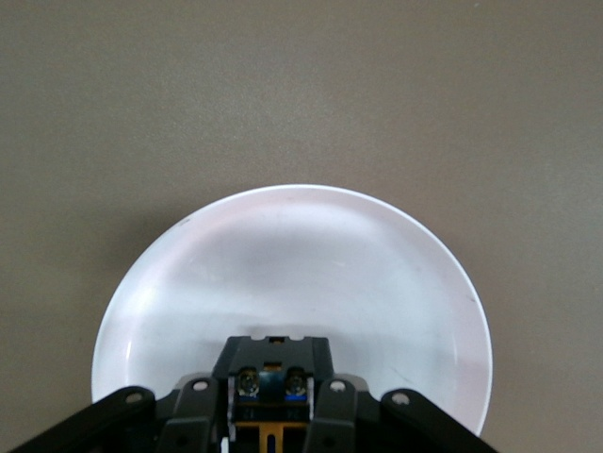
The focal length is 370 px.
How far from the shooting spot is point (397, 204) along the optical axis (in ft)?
0.60

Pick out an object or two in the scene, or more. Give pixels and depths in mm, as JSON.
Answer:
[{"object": "orange switch", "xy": [270, 385], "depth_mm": 116}]

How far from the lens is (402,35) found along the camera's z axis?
0.17 meters

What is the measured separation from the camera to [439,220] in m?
0.18

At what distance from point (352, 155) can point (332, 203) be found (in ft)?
0.09

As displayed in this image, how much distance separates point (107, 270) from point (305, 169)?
107 mm

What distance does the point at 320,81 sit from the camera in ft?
0.57

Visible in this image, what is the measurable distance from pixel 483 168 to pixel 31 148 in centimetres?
21.7

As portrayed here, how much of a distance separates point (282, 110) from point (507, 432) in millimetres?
213

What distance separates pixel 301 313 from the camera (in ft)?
0.59

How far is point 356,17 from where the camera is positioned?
0.17m

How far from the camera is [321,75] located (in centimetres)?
17.2

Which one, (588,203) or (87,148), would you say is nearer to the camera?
(87,148)

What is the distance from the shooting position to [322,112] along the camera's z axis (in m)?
0.17

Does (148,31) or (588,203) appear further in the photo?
(588,203)

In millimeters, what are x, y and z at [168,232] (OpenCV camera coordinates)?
(-57, 2, 152)

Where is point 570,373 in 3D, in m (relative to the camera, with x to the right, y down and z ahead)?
(0.149, 0.081, 0.202)
